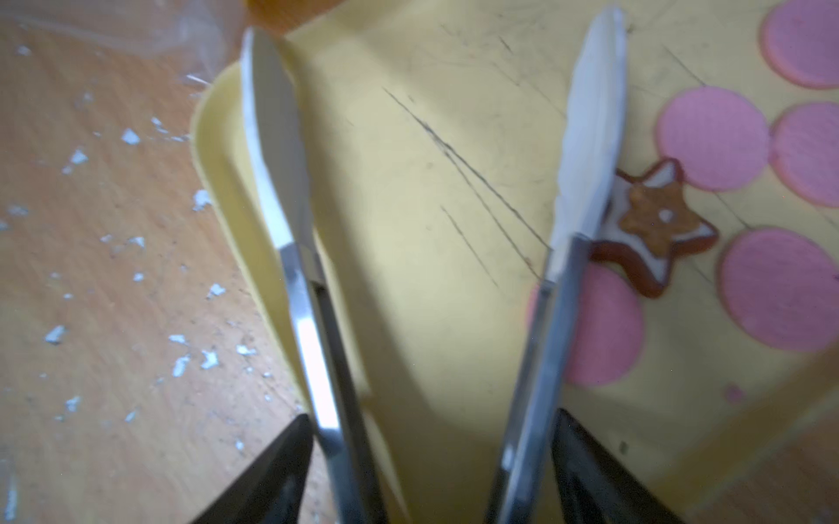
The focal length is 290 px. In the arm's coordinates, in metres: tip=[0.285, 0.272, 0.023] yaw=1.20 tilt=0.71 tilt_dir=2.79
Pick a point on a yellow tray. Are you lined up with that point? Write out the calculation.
Yellow tray: at (431, 181)
Spot straight below the gripper: (427, 417)
Gap right in the picture ≈ 0.001 m
Gap up in the picture ≈ 0.085 m
Picture right, in the arm's axes = (cos(yaw), sin(yaw)) = (cos(1.20), sin(1.20)) = (0.362, 0.932)
Picture up, in the arm's axes = (-sin(yaw), cos(yaw)) = (-0.932, 0.362)
Move = gap right × picture right + gap up × picture up = 0.001 × (0.362, 0.932) + 0.085 × (-0.932, 0.362) = (-0.079, 0.032) m
Goal = tip + move = (0.285, 0.272) + (-0.079, 0.032) = (0.206, 0.304) m
Distance to move = √((-0.079)² + 0.032²) = 0.085 m
Lined up (within 0.02 m)? 0.085 ≥ 0.02, so no
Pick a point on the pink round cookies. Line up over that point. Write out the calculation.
Pink round cookies: at (712, 136)
Spot straight below the gripper: (427, 417)
Gap right in the picture ≈ 0.119 m
Gap up in the picture ≈ 0.103 m
Picture right, in the arm's axes = (cos(yaw), sin(yaw)) = (cos(1.20), sin(1.20)) = (0.362, 0.932)
Picture up, in the arm's axes = (-sin(yaw), cos(yaw)) = (-0.932, 0.362)
Move = gap right × picture right + gap up × picture up = 0.119 × (0.362, 0.932) + 0.103 × (-0.932, 0.362) = (-0.053, 0.148) m
Goal = tip + move = (0.285, 0.272) + (-0.053, 0.148) = (0.232, 0.420) m
Distance to move = √((-0.053)² + 0.148²) = 0.157 m
Lined up already (within 0.02 m)? 0.157 ≥ 0.02, so no
